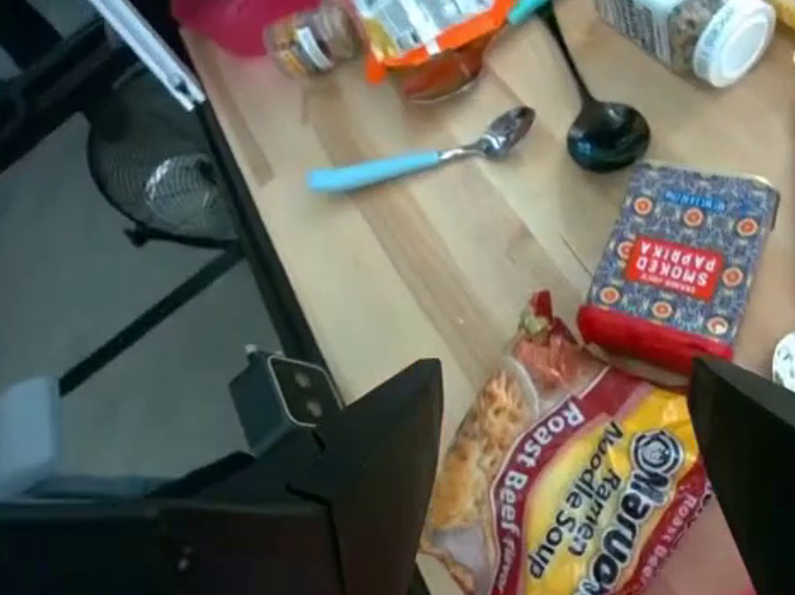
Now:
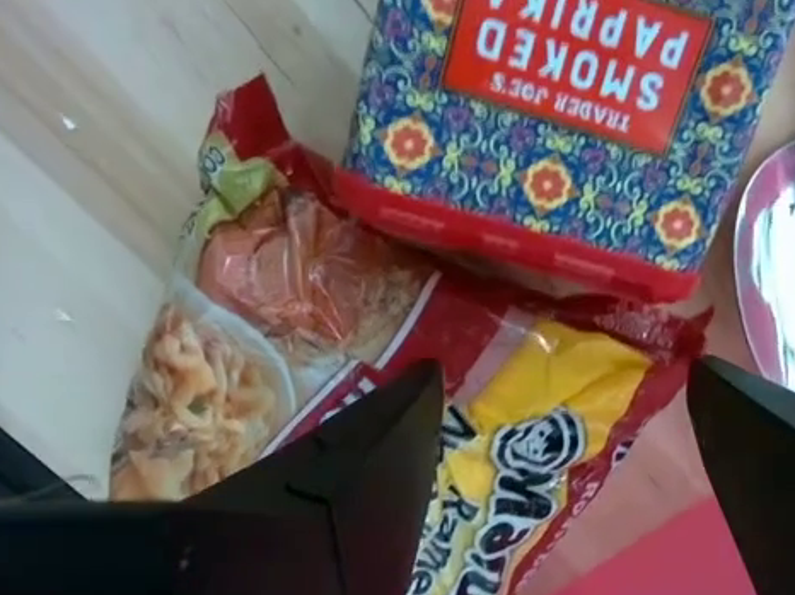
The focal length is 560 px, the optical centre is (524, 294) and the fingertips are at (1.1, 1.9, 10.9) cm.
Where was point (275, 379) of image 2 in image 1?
[532, 404]
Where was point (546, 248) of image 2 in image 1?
[661, 330]
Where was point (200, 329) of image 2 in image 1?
[508, 375]
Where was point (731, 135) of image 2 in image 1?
[737, 292]
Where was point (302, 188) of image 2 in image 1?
[556, 332]
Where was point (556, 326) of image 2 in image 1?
[662, 391]
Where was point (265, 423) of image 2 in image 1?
[522, 426]
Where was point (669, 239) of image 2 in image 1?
[714, 330]
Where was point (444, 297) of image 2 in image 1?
[611, 374]
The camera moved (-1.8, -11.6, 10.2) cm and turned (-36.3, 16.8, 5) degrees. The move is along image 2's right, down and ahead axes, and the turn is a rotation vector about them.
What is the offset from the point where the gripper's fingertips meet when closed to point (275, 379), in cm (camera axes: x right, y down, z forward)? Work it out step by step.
Match in image 1: (532, 404)
Lens distortion: small
With the camera's turn undone = (532, 404) rotated by (36.3, -16.8, -5) degrees = (344, 32)
Parallax in y = 32 - 379 = -347 px
Pixels from centre = 32 - 294 = -262 px
Depth = (focal length * move down - pixels from centre * move ahead) / parallax = (560 * (-11.6) - (-262) * 10.2) / (-347) = (-6496 - (-2672.4)) / (-347) = -3823.6 / (-347) = 11.0 cm
Right of the camera = (x - centre x) * depth / focal length = (275 - 524) * 11.0 / 560 = -4.9 cm
Down from the camera = (y - centre y) * depth / focal length = (379 - 294) * 11.0 / 560 = 1.7 cm
Offset = (right, down, depth) - fingertips = (-4.9, 1.7, 11.0) - (1.1, 1.9, 10.9) = (-6.0, -0.2, 0.1) cm
Between the fingers? no
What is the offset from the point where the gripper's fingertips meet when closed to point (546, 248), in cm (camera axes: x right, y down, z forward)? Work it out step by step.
Match in image 1: (661, 330)
Lens distortion: small
With the camera's turn undone = (661, 330) rotated by (36.3, -16.8, -5) degrees = (483, -69)
Parallax in y = -69 - 248 = -317 px
Pixels from centre = -69 - 294 = -363 px
Depth = (focal length * move down - pixels from centre * move ahead) / parallax = (560 * (-11.6) - (-363) * 10.2) / (-317) = (-6496 - (-3702.6)) / (-317) = -2793.4 / (-317) = 8.8 cm
Right of the camera = (x - centre x) * depth / focal length = (546 - 524) * 8.8 / 560 = 0.3 cm
Down from the camera = (y - centre y) * depth / focal length = (248 - 294) * 8.8 / 560 = -0.7 cm
Offset = (right, down, depth) - fingertips = (0.3, -0.7, 8.8) - (1.1, 1.9, 10.9) = (-0.8, -2.6, -2.1) cm
Between the fingers? no
